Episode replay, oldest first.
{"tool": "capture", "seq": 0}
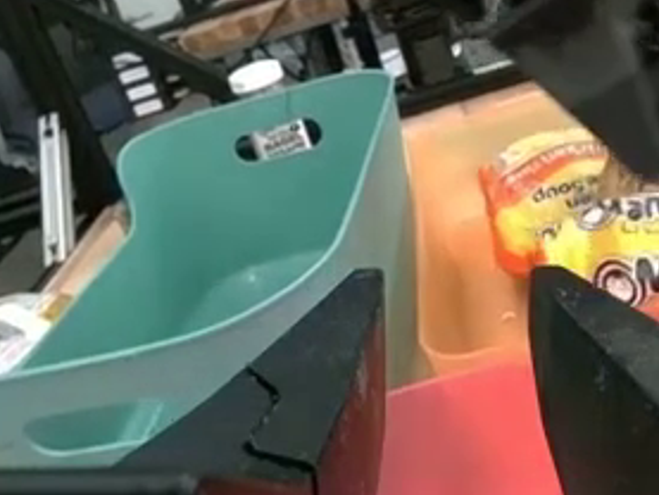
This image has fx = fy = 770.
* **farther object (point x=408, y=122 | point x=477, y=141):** Point x=408, y=122.
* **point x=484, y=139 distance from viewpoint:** 64.1 centimetres.
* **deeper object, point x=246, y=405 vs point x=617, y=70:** Point x=617, y=70.
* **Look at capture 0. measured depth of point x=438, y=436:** 28.2 centimetres.
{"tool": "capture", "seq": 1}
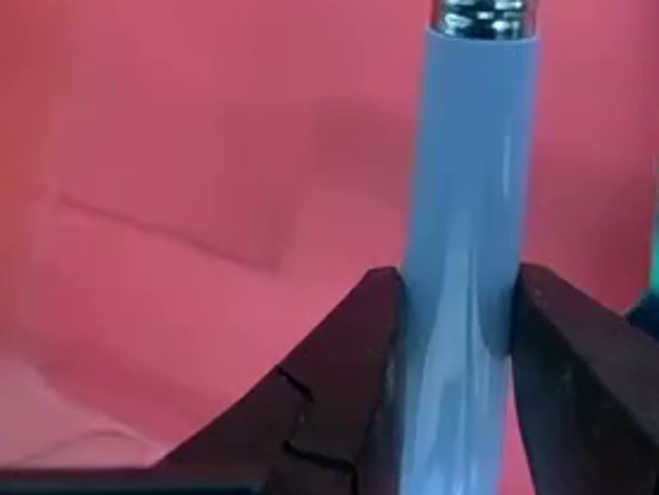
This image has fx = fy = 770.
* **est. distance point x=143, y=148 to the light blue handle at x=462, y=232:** 10.8 centimetres.
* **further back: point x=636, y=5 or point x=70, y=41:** Point x=70, y=41.
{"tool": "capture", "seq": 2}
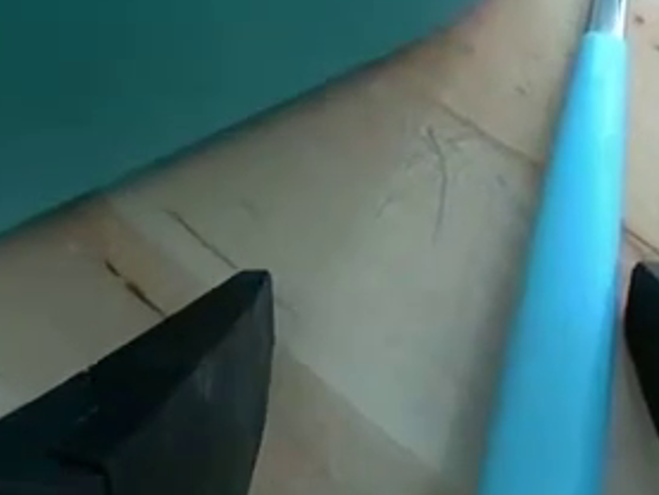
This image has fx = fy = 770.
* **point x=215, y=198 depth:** 12.4 centimetres.
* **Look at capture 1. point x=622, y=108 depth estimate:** 14.9 centimetres.
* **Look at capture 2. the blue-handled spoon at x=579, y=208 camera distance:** 10.3 centimetres.
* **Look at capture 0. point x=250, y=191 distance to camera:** 50.4 centimetres.
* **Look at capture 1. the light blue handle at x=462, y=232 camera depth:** 9.6 centimetres.
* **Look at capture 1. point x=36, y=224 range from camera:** 19.9 centimetres.
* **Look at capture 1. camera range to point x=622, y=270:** 15.8 centimetres.
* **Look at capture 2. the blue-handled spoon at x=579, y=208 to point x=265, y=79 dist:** 4.7 centimetres.
